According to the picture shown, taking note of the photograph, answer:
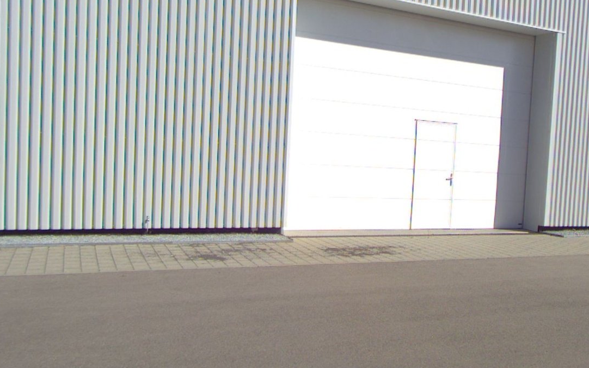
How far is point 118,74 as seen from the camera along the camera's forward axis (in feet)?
27.6

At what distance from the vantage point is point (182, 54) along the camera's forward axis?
28.9 ft

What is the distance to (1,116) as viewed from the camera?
787 cm

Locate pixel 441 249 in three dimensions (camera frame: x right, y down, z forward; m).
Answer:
(2.47, 1.05, 8.90)

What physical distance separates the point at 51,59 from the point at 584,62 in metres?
11.3

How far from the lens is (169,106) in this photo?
8.73m

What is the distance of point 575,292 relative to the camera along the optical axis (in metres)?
6.52

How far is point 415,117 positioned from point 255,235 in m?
4.60

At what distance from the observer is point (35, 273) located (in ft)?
19.6

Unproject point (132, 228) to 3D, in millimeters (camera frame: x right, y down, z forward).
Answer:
(-2621, 702, 8770)

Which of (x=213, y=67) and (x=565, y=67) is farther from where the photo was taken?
(x=565, y=67)

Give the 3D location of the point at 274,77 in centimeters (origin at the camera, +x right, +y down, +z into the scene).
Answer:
(-35, -179, 940)

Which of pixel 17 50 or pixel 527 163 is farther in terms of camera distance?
pixel 527 163

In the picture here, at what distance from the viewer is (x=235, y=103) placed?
916 cm

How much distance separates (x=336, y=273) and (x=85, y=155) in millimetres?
4290

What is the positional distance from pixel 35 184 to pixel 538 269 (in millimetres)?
7520

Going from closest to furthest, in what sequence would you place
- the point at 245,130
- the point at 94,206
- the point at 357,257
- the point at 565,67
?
the point at 357,257 < the point at 94,206 < the point at 245,130 < the point at 565,67

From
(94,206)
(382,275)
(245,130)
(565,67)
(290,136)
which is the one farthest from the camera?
(565,67)

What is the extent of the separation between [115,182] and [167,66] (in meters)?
1.96

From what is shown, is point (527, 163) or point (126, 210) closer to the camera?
point (126, 210)

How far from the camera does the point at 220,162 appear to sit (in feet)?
30.0

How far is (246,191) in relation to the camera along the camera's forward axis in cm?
937

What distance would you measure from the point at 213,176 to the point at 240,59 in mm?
1955
